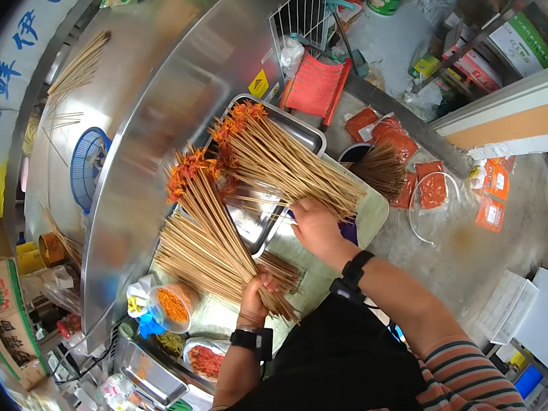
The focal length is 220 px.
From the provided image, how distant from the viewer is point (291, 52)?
0.617m

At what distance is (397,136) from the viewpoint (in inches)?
38.64

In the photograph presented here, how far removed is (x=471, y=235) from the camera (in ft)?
3.113

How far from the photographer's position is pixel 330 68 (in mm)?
761

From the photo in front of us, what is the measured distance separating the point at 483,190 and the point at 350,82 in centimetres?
104.7

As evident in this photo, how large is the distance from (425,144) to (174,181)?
1.208 metres

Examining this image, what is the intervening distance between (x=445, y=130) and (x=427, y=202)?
0.417 meters

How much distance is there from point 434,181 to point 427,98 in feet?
1.903

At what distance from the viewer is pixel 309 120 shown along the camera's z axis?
107.7 centimetres

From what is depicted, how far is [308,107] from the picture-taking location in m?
0.818

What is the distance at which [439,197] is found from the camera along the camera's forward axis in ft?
3.265

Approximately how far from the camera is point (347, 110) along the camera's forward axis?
3.412 feet

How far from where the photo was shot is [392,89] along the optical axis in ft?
4.015

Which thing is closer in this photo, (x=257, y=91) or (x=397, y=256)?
(x=257, y=91)

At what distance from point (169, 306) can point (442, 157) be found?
1477 millimetres

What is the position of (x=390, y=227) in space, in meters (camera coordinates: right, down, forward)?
(0.627, 0.120, 1.084)

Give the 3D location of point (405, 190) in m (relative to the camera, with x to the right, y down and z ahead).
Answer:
(0.691, -0.081, 1.028)

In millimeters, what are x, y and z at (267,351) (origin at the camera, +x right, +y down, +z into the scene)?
(-19, 279, 364)

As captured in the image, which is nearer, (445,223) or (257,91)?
(257,91)

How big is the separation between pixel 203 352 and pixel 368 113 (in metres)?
1.338
